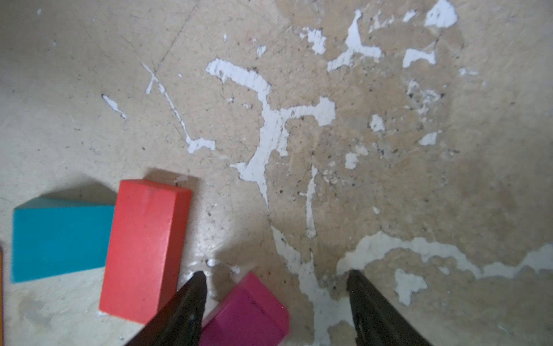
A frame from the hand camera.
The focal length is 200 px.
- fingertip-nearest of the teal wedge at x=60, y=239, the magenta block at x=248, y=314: The magenta block
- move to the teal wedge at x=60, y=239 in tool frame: Left by 9.9 centimetres, up by 2.1 centimetres and forward by 0.7 centimetres
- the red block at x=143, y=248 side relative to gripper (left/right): Left
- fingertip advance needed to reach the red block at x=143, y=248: 0.5 centimetres
